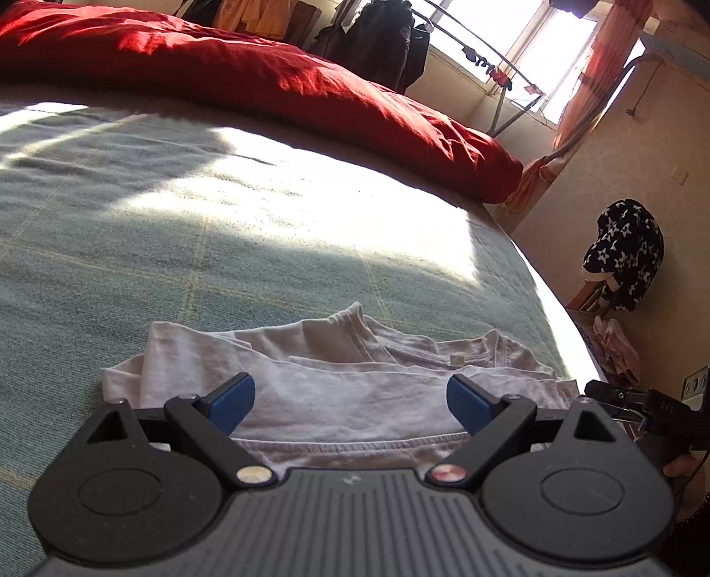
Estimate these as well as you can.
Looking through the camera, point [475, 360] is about 290 mm away.
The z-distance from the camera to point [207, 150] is 352 mm.
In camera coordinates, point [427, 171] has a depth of 710 mm.
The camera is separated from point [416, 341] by 273 mm.
